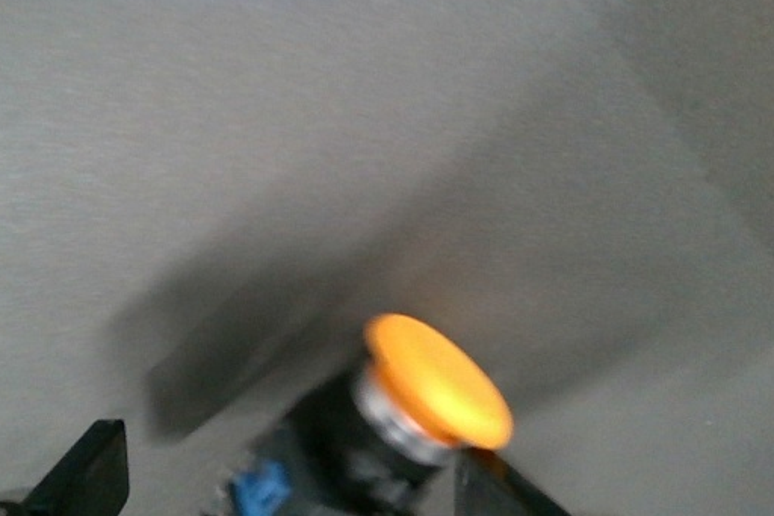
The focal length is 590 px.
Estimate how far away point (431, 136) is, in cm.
13.5
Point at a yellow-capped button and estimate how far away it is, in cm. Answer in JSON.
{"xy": [427, 374], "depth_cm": 12.2}
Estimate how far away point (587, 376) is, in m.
0.16
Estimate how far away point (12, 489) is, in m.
0.15
